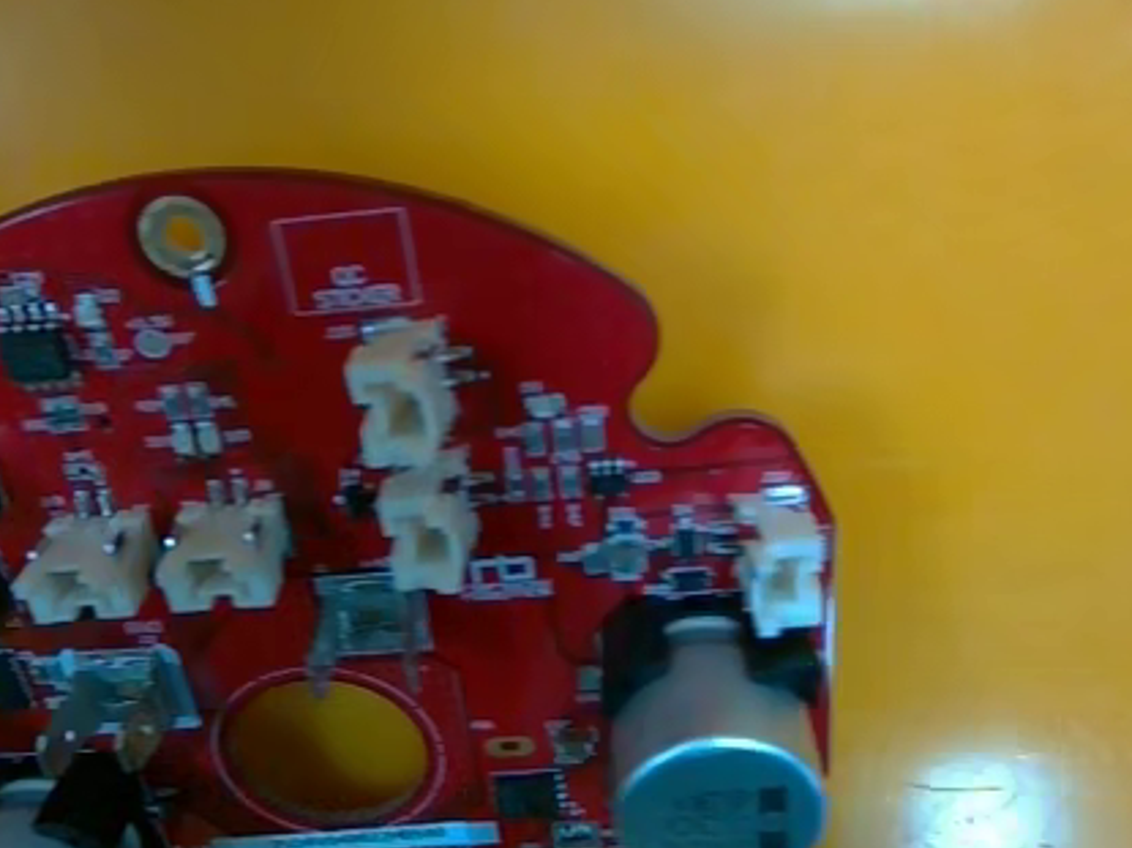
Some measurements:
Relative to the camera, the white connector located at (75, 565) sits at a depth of 8.6 centimetres.
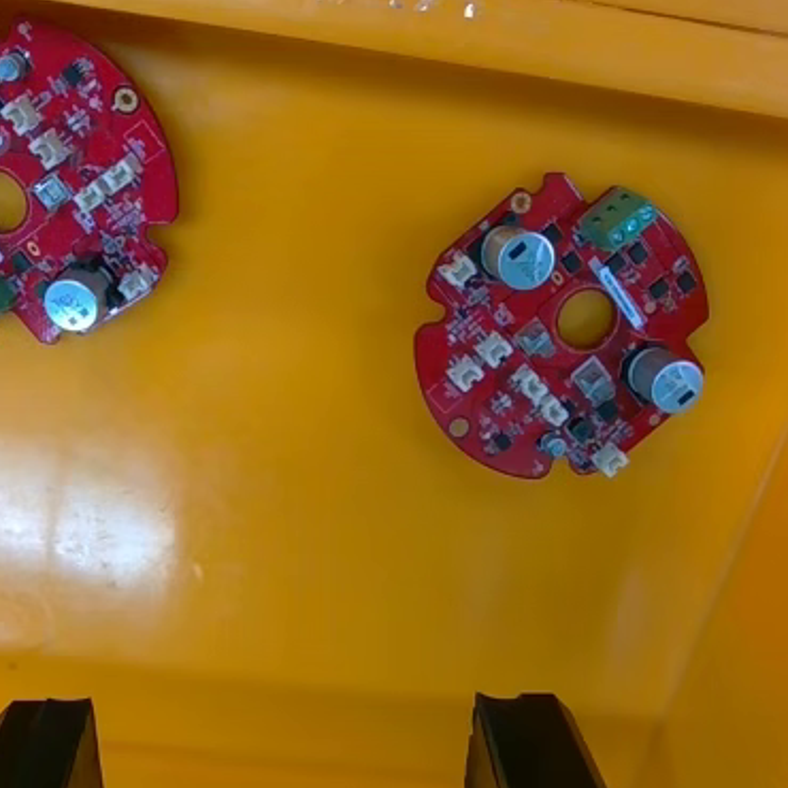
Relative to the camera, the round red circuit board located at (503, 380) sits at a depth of 25.0 centimetres.
